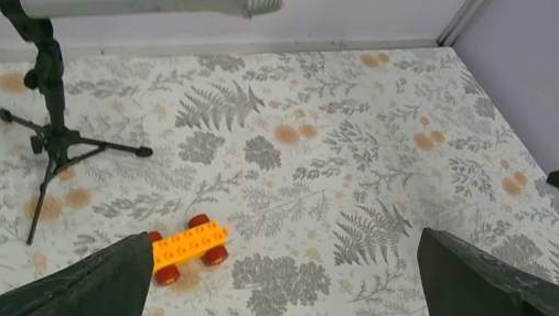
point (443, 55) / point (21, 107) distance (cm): 82.2
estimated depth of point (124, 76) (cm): 72.1
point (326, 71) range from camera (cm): 87.9
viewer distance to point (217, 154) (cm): 68.6
